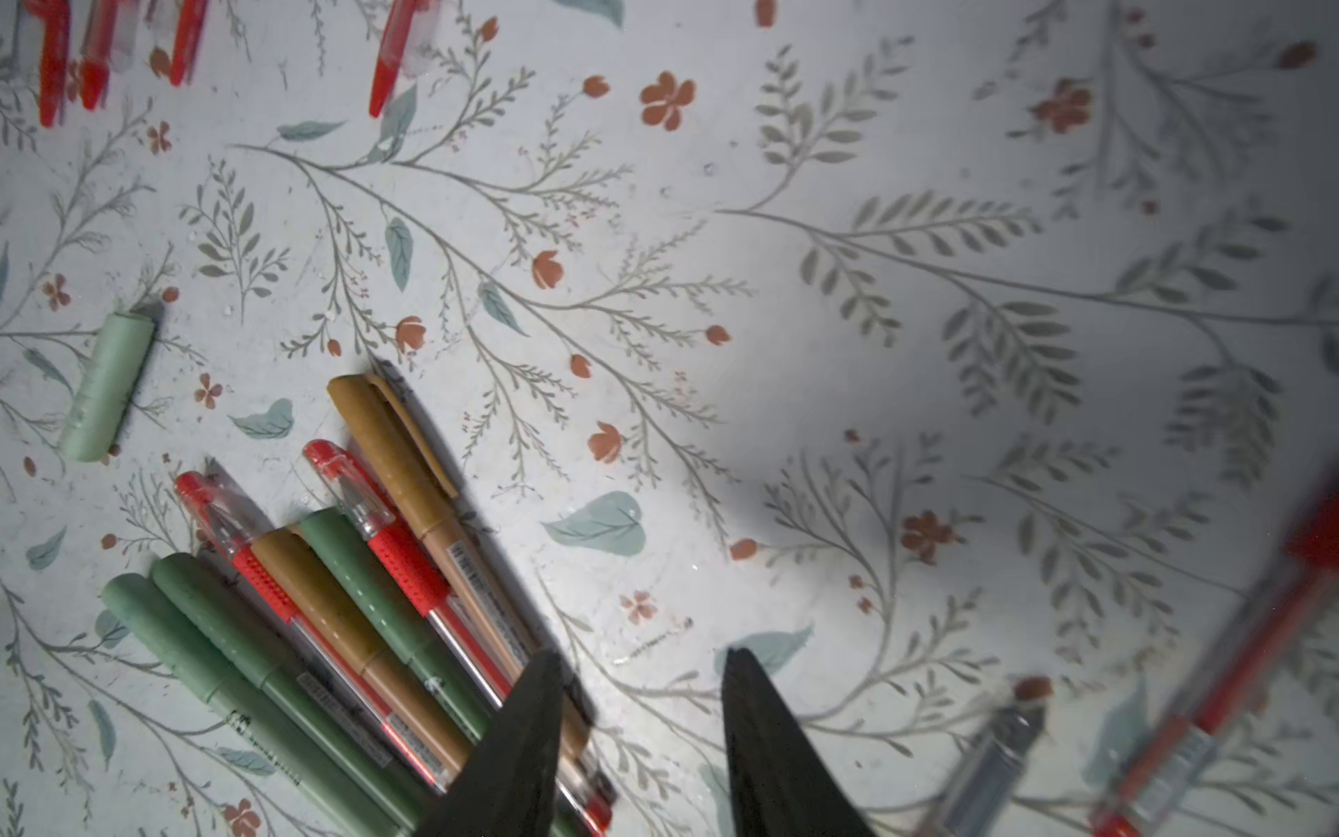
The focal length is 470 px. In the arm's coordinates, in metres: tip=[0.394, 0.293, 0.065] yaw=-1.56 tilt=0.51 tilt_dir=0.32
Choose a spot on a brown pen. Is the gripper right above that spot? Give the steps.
Brown pen: at (286, 556)
Spot straight below the gripper: (678, 589)
Offset right in the picture: about -0.135 m
Offset up in the picture: about 0.004 m
Picture right, in the arm's axes = (cos(yaw), sin(yaw)) = (cos(-1.56), sin(-1.56)) = (0.011, -1.000)
Picture up, in the arm's axes = (-sin(yaw), cos(yaw)) = (1.000, 0.011)
Move = offset right * picture right + offset up * picture up = -0.135 * (0.011, -1.000) + 0.004 * (1.000, 0.011) = (0.003, 0.135) m
New position = tip + move = (0.394, 0.293) + (0.003, 0.135) = (0.397, 0.428) m
Distance to move = sqrt(0.003^2 + 0.135^2) = 0.135 m
Lined up (within 0.02 m)? 0.135 >= 0.02, so no
